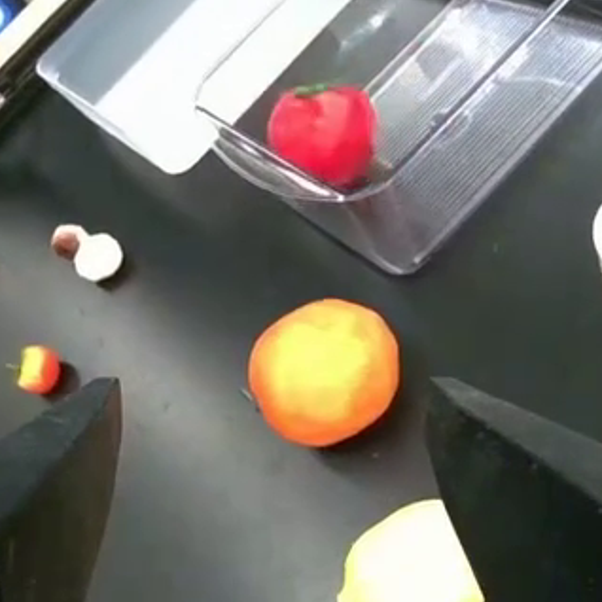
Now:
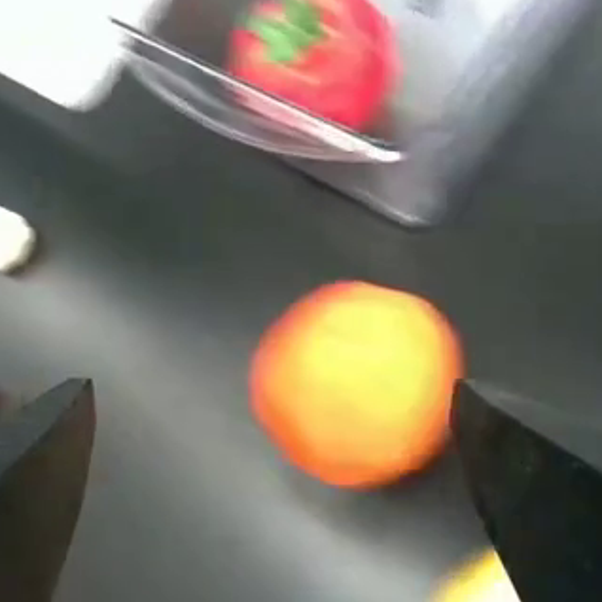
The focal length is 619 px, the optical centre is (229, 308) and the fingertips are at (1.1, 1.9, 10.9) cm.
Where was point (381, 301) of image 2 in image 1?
[343, 311]
